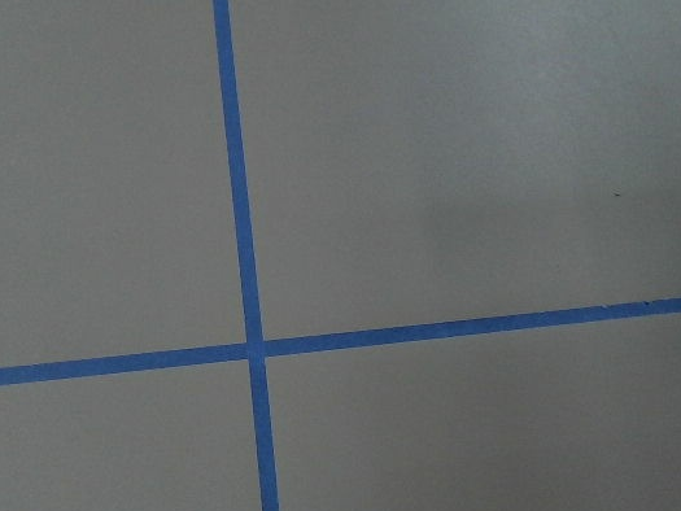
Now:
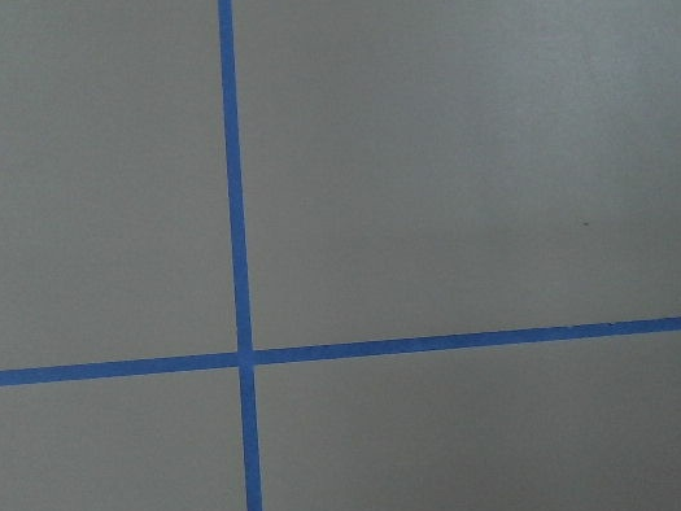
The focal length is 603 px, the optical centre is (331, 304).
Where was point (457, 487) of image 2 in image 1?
[489, 482]
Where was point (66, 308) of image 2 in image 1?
[54, 300]
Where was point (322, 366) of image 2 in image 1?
[340, 356]
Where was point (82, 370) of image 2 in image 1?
[75, 368]
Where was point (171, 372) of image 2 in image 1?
[175, 368]
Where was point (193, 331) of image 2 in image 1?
[197, 322]
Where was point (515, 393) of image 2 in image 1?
[548, 379]
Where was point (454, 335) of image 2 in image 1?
[481, 318]
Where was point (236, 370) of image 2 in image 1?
[246, 362]
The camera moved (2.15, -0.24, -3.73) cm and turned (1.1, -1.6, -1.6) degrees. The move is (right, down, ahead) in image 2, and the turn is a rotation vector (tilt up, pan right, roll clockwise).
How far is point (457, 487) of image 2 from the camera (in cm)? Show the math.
Match in image 1: (489, 482)
Lens distortion: small
Without the rotation = (489, 482) rotated by (-1.1, 1.6, 1.6) degrees = (503, 501)
Shift in x = 503 - 457 = 46 px
Pixels from centre = 503 - 331 = 172 px
Depth = (focal length × move right - pixels from centre × move ahead) / shift = (603 × 2.15 - 172 × (-3.73)) / 46 = (1296.45 - (-641.56)) / 46 = 1938.01 / 46 = 42.1 cm
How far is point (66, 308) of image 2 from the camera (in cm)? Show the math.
Match in image 1: (54, 300)
Lens distortion: small
Without the rotation = (54, 300) rotated by (-1.1, 1.6, 1.6) degrees = (74, 304)
Shift in x = 74 - 66 = 8 px, too small to triangulate
Depth by eye ≈ 40.5 cm
